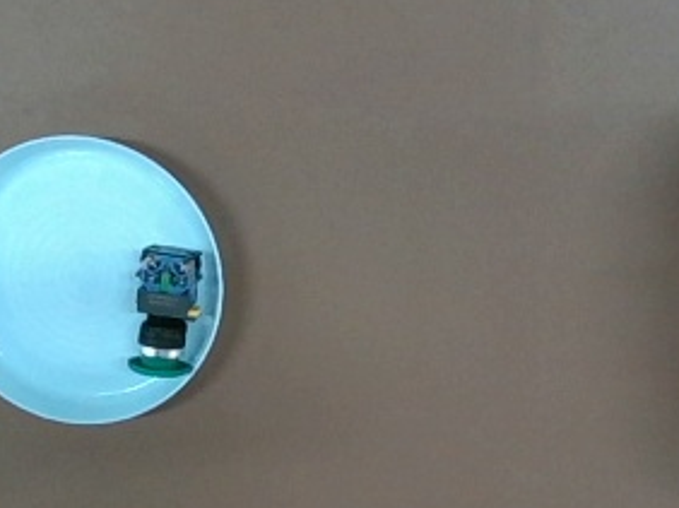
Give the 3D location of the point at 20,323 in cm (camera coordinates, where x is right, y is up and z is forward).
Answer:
(-20.7, -4.5, 60.2)

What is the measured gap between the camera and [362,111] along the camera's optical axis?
56.8cm

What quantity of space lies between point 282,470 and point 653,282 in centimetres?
26.3

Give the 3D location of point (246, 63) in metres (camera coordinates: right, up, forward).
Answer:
(-0.056, 0.116, 0.568)

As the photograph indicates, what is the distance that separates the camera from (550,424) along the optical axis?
1.943ft

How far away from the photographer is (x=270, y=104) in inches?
22.47

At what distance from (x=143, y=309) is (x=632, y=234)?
0.301m

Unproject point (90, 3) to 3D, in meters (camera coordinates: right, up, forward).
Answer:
(-0.152, 0.153, 0.568)

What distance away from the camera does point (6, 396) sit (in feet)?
1.950

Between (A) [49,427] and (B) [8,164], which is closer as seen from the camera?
(B) [8,164]

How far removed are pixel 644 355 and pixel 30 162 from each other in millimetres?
402

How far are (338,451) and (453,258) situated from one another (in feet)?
0.479

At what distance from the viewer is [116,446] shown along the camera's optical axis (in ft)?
2.017

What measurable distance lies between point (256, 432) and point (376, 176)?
0.183 m

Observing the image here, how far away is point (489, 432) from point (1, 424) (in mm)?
322

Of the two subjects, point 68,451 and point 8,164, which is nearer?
point 8,164

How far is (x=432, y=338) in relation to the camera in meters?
0.588

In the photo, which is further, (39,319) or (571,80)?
(39,319)

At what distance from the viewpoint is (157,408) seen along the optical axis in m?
0.608

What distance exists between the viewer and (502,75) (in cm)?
55.9

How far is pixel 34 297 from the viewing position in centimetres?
59.9
